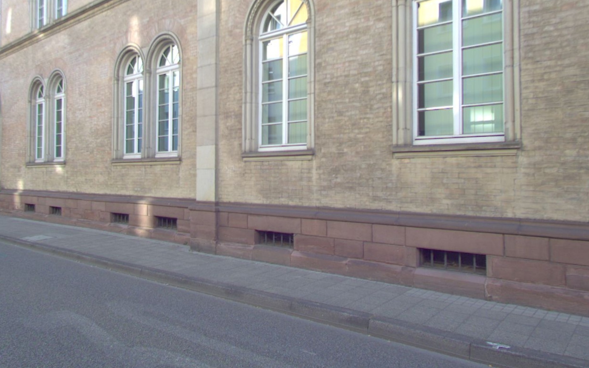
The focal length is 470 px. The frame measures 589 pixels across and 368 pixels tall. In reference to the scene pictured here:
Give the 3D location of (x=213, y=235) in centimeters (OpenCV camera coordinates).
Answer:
(-148, 90, 859)

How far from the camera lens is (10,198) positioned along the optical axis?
1546 centimetres

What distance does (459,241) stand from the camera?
6.07m

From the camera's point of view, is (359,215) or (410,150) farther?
(359,215)

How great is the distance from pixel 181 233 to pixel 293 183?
326 cm

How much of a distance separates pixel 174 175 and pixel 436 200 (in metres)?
5.79

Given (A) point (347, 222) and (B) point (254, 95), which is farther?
(B) point (254, 95)

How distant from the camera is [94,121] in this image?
39.8 ft

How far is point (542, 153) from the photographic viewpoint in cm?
561

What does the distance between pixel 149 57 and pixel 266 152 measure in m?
4.58

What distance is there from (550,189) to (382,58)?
8.56 ft

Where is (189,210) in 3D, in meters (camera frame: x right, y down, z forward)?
(-2.01, 0.49, 8.97)

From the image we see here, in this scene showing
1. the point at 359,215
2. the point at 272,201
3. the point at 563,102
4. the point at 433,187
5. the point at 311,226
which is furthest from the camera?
the point at 272,201

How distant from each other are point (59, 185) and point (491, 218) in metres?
11.8

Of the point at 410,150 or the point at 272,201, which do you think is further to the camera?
the point at 272,201

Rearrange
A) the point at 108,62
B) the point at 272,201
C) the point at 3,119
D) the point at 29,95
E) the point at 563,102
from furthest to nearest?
1. the point at 3,119
2. the point at 29,95
3. the point at 108,62
4. the point at 272,201
5. the point at 563,102

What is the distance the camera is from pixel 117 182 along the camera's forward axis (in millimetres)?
11440

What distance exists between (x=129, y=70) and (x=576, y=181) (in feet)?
32.6

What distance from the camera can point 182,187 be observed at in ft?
32.3

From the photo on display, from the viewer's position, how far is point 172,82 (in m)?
10.4

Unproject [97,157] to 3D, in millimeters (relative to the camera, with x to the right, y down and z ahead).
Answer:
(-5221, -663, 12053)

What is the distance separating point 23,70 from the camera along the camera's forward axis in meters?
15.0

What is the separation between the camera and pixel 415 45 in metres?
6.67
